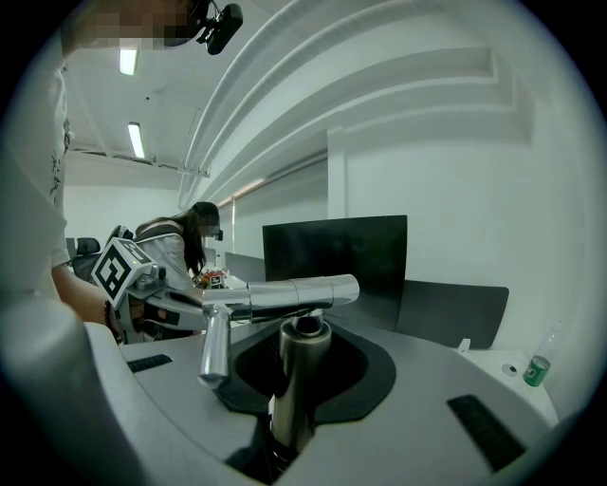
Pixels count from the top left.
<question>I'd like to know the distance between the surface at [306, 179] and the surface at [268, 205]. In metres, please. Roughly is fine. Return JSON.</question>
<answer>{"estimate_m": 0.5}</answer>
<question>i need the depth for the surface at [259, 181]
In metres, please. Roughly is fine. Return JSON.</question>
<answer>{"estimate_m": 1.5}</answer>
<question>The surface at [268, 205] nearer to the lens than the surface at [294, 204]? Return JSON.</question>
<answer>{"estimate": false}</answer>
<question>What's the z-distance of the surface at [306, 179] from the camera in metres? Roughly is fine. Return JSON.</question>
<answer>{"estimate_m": 1.1}</answer>
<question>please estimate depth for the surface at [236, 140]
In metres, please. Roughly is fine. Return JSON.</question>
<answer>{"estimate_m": 1.2}</answer>
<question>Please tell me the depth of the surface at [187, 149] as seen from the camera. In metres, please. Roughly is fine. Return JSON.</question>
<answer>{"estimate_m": 1.7}</answer>
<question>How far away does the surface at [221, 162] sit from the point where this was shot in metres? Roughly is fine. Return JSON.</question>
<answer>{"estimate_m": 1.5}</answer>
